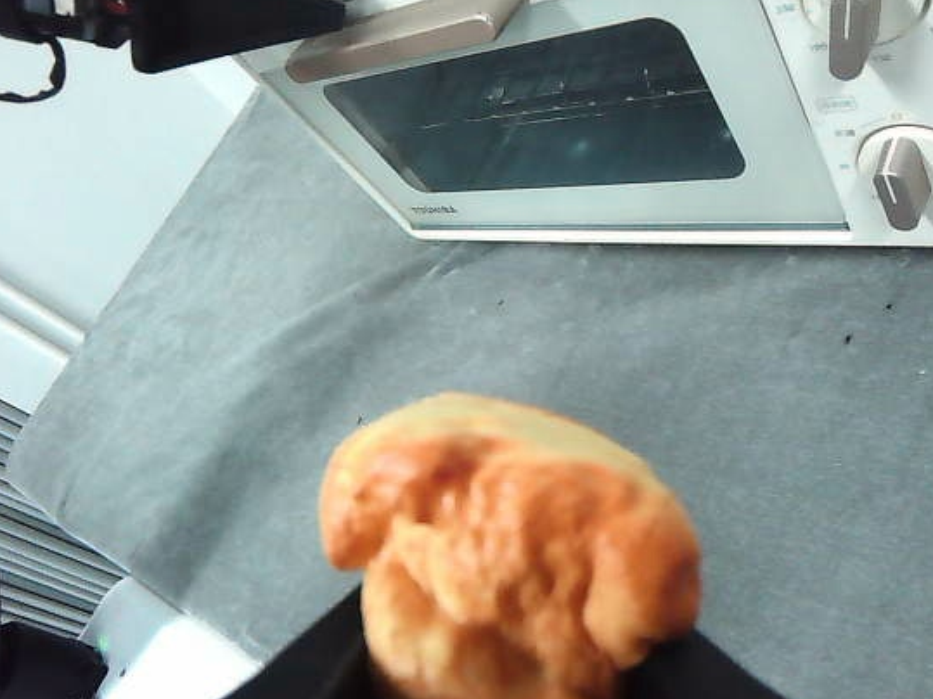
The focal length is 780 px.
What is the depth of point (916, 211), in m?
0.283
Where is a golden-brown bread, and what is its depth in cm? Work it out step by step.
Position in the image: (528, 556)
Opposite edges: (322, 535), (642, 658)
Apparent span = sqrt((642 - 322)^2 + (658 - 535)^2) = 343 px
Real span: about 3.9 cm
Depth = focal length * real span / apparent span = 780 * 3.9 / 343 = 8.9 cm
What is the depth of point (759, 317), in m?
0.381
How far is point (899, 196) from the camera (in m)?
0.278
